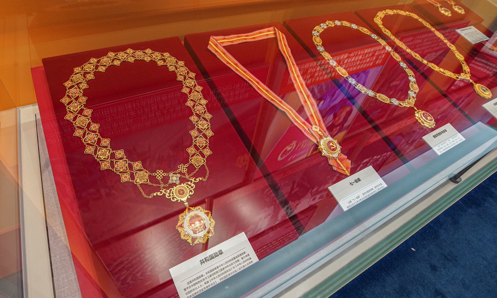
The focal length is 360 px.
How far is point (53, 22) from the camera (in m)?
0.816
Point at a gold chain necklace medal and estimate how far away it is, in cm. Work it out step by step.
Position in the image: (135, 171)
Edges: (90, 59), (213, 233)
Apparent size = √((213 - 90)² + (233 - 59)²) = 213 px
Real size ≈ 45.0 cm
Depth = focal length · real size / apparent size = 360 · 45.0 / 213 = 76.1 cm
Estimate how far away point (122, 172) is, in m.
0.718
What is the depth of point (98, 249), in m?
0.636
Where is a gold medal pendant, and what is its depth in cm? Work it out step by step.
Position in the image: (334, 155)
Edges: (322, 138), (349, 174)
Apparent size = √((349 - 322)² + (174 - 138)²) = 45 px
Real size ≈ 10.3 cm
Depth = focal length · real size / apparent size = 360 · 10.3 / 45 = 82.4 cm
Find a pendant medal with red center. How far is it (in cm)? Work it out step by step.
Position in the image: (196, 225)
Edges: (186, 207), (204, 243)
Apparent size = √((204 - 186)² + (243 - 207)²) = 40 px
Real size ≈ 7.5 cm
Depth = focal length · real size / apparent size = 360 · 7.5 / 40 = 67.5 cm
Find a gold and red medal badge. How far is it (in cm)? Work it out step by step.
Position in the image: (273, 98)
Edges: (233, 34), (349, 174)
Apparent size = √((349 - 233)² + (174 - 34)²) = 182 px
Real size ≈ 45.8 cm
Depth = focal length · real size / apparent size = 360 · 45.8 / 182 = 90.6 cm
